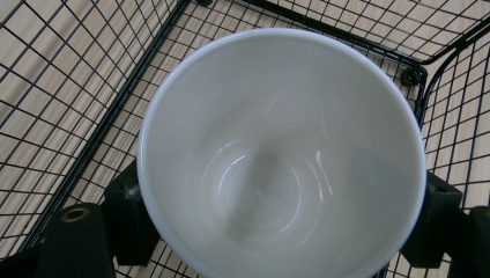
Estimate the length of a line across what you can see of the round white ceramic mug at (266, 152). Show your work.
True size ≈ 6.6 cm
Edge pixels: (138, 152), (423, 152)
Apparent size = 423 - 138 = 285 px
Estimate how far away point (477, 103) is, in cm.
19.7
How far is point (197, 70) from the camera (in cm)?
7.0
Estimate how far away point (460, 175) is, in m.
0.181
